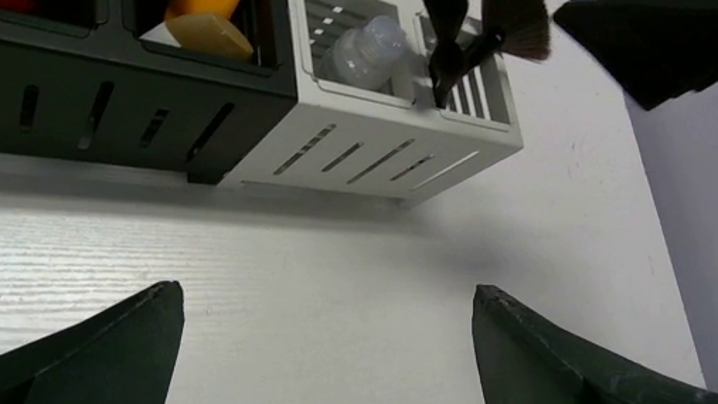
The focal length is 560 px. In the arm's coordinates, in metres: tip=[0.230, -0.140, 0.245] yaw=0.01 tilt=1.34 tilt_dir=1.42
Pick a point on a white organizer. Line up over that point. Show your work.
White organizer: pixel (385, 143)
Spot straight below the gripper: (112, 387)
Error right in the picture ≈ 0.123 m
Error up in the picture ≈ 0.154 m
Picture right, in the arm's axes = (cos(yaw), sin(yaw)) = (cos(0.01), sin(0.01)) = (1.000, 0.010)
Picture up, in the arm's axes = (-sin(yaw), cos(yaw)) = (-0.010, 1.000)
Move = error right · picture right + error up · picture up = 0.123 · (1.000, 0.010) + 0.154 · (-0.010, 1.000) = (0.121, 0.155) m
Target = tip + move = (0.230, -0.140) + (0.121, 0.155) = (0.351, 0.015) m
Length of the move = √(0.121² + 0.155²) = 0.197 m
Lined up before moving (within 0.02 m)? 0.197 ≥ 0.02, so no
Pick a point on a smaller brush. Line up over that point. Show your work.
Smaller brush: pixel (445, 0)
Spot straight below the gripper: (112, 387)
Error right in the picture ≈ 0.110 m
Error up in the picture ≈ 0.210 m
Picture right, in the arm's axes = (cos(yaw), sin(yaw)) = (cos(0.01), sin(0.01)) = (1.000, 0.010)
Picture up, in the arm's axes = (-sin(yaw), cos(yaw)) = (-0.010, 1.000)
Move = error right · picture right + error up · picture up = 0.110 · (1.000, 0.010) + 0.210 · (-0.010, 1.000) = (0.108, 0.211) m
Target = tip + move = (0.230, -0.140) + (0.108, 0.211) = (0.338, 0.071) m
Length of the move = √(0.108² + 0.211²) = 0.237 m
Lined up before moving (within 0.02 m)? 0.237 ≥ 0.02, so no
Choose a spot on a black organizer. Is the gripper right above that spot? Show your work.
Black organizer: pixel (58, 80)
Spot straight below the gripper: (112, 387)
Error right in the picture ≈ -0.070 m
Error up in the picture ≈ 0.121 m
Picture right, in the arm's axes = (cos(yaw), sin(yaw)) = (cos(0.01), sin(0.01)) = (1.000, 0.010)
Picture up, in the arm's axes = (-sin(yaw), cos(yaw)) = (-0.010, 1.000)
Move = error right · picture right + error up · picture up = -0.070 · (1.000, 0.010) + 0.121 · (-0.010, 1.000) = (-0.071, 0.120) m
Target = tip + move = (0.230, -0.140) + (-0.071, 0.120) = (0.159, -0.020) m
Length of the move = √((-0.071)² + 0.120²) = 0.139 m
Lined up (within 0.02 m)? 0.139 ≥ 0.02, so no
